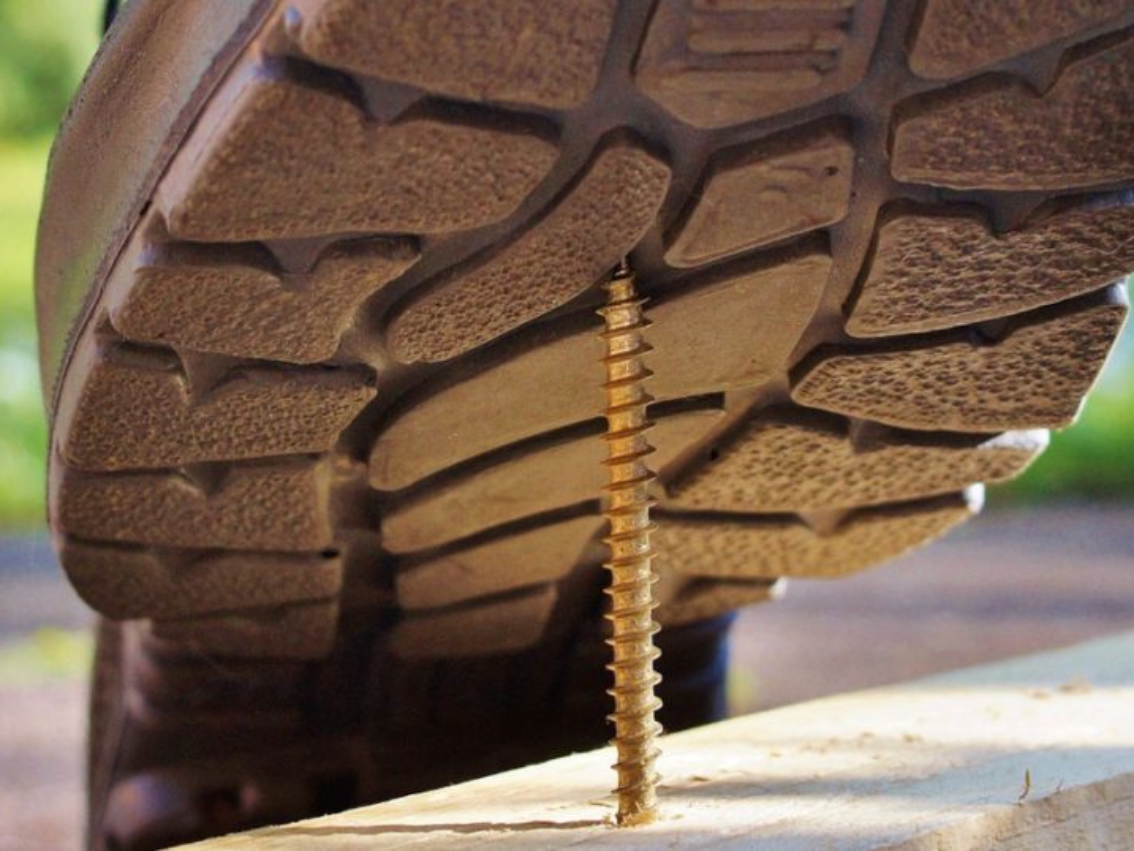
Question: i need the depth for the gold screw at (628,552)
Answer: 29.5 cm

